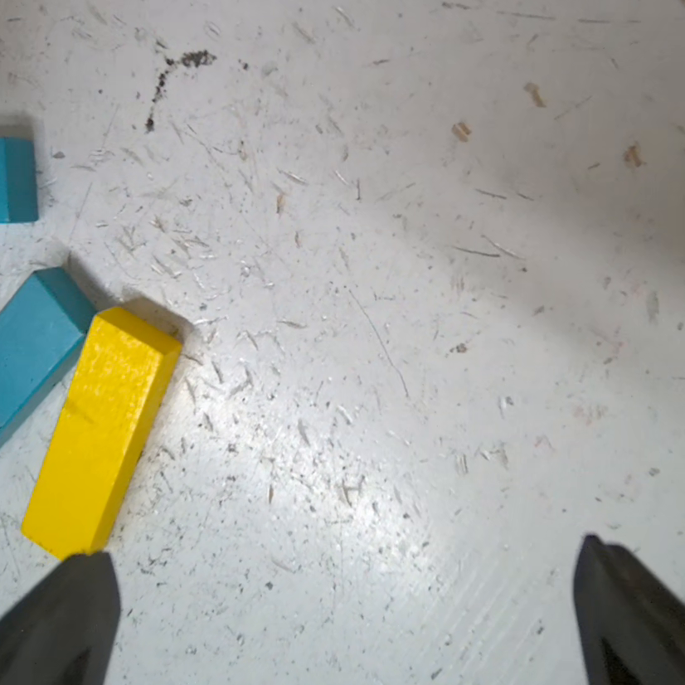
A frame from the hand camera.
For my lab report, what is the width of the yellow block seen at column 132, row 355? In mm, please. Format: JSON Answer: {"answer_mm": 32}
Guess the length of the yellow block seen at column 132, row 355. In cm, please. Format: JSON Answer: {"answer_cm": 9}
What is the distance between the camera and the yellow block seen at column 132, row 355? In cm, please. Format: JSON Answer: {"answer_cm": 19}
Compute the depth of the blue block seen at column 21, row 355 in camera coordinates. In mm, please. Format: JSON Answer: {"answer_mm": 202}
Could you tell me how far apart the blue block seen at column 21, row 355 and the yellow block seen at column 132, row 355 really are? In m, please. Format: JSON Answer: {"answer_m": 0.04}
